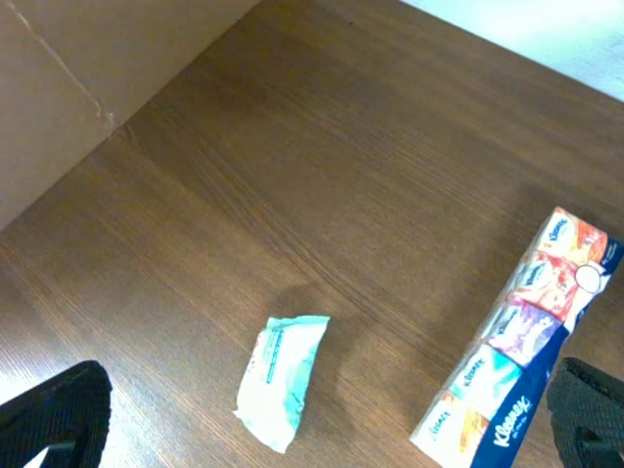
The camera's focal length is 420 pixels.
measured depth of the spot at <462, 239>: 46 centimetres
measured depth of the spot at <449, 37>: 59 centimetres
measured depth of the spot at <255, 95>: 59 centimetres
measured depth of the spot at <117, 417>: 9 centimetres
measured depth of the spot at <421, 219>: 48 centimetres
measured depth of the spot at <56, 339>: 49 centimetres
